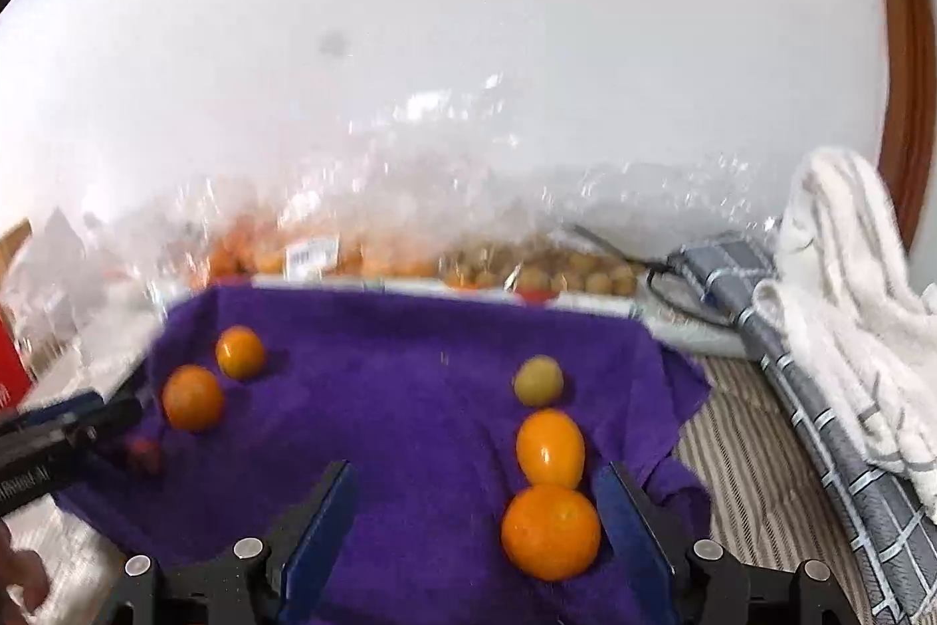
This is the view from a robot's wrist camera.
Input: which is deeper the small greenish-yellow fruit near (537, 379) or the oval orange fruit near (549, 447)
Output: the small greenish-yellow fruit
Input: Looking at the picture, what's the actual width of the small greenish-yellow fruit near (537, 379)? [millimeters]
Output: approx. 27mm
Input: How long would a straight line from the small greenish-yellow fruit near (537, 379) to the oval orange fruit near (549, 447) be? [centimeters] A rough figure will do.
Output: approx. 5cm
